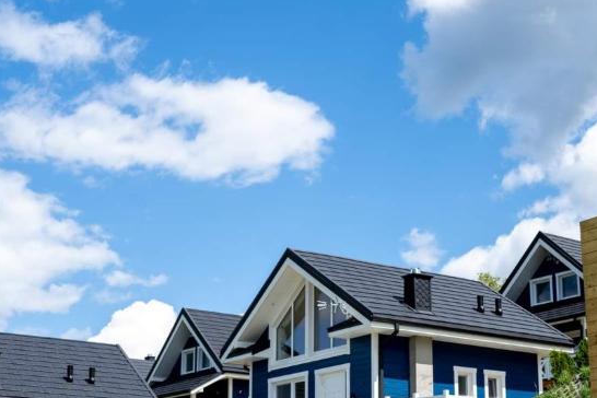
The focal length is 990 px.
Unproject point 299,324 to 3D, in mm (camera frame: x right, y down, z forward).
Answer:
(15, 3370, 26441)

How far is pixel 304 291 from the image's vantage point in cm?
2645

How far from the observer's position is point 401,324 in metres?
23.2

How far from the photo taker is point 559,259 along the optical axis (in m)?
33.2

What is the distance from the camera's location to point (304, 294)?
26398mm

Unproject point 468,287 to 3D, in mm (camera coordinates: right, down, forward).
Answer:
(4888, 2532, 28173)

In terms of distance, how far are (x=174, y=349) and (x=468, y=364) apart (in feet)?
56.6

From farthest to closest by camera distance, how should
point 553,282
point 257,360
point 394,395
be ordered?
point 553,282 > point 257,360 > point 394,395

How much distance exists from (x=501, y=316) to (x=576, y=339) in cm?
618

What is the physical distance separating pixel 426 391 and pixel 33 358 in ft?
41.8

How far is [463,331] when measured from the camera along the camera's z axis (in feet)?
80.2

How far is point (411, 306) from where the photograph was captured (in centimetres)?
2486

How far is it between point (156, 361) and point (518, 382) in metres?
18.1

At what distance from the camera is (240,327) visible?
90.1 feet

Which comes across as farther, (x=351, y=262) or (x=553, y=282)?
(x=553, y=282)

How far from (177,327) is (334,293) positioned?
16081mm

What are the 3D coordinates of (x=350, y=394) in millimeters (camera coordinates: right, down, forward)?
(1263, 4751, 23813)

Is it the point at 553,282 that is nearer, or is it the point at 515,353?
the point at 515,353

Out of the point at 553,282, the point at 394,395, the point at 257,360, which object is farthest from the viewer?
the point at 553,282

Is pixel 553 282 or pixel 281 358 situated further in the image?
pixel 553 282

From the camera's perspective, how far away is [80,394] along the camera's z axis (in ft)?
93.9

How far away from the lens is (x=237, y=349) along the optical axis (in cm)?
2806

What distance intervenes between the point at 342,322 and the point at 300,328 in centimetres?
218
